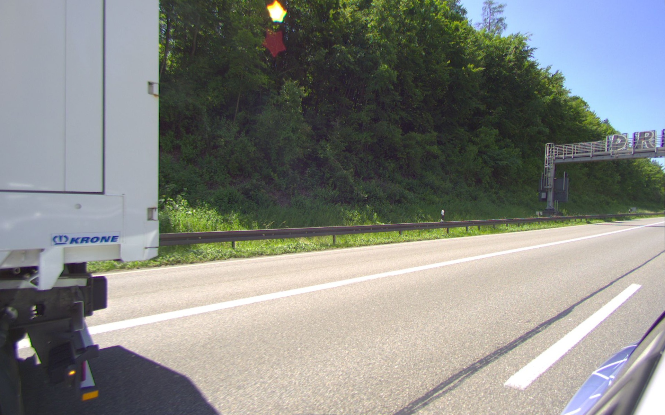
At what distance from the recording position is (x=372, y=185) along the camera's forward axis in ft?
70.8

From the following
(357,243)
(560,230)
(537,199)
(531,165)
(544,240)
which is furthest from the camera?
(531,165)

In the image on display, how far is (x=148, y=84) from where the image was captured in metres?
1.98

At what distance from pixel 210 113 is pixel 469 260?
349 inches

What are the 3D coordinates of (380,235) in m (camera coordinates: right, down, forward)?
(2.26, 1.34, 14.86)

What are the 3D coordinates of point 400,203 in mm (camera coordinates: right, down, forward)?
(4777, -9, 22584)

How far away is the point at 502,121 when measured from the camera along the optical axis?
42507 millimetres

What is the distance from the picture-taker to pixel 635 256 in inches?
423

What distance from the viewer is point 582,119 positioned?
61154 millimetres

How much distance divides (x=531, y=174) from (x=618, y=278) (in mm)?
40263

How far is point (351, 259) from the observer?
31.0 feet

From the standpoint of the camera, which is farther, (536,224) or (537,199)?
(537,199)

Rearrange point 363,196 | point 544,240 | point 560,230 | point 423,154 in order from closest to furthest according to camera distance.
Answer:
point 544,240, point 363,196, point 560,230, point 423,154

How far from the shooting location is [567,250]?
39.9 feet

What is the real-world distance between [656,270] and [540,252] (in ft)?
10.5

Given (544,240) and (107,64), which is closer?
(107,64)

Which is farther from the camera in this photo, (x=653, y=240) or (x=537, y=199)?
(x=537, y=199)

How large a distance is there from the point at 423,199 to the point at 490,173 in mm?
14556

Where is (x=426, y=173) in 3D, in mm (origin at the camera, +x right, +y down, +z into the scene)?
(8418, -2454, 29457)

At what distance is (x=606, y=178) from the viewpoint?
73165 millimetres

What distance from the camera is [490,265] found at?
863 cm

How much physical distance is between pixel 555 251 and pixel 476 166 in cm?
2350

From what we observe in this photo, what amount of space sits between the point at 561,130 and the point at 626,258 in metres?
51.3
